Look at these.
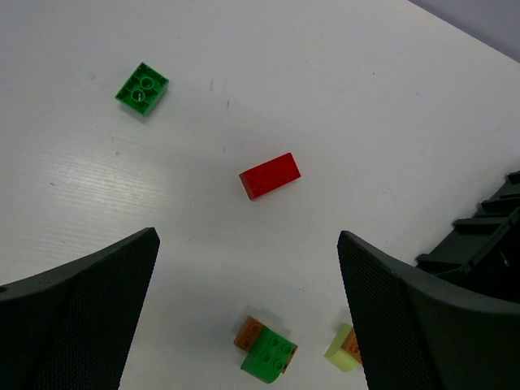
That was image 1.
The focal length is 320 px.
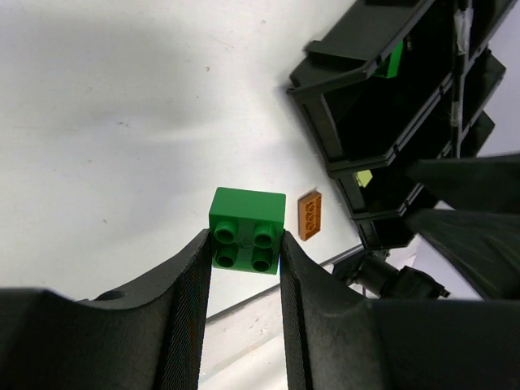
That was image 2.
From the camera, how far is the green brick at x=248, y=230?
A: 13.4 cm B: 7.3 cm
A: 13.4 cm
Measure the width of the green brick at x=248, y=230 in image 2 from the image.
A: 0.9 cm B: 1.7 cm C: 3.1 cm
C: 3.1 cm
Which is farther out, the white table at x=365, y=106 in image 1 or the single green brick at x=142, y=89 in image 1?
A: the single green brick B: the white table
B: the white table
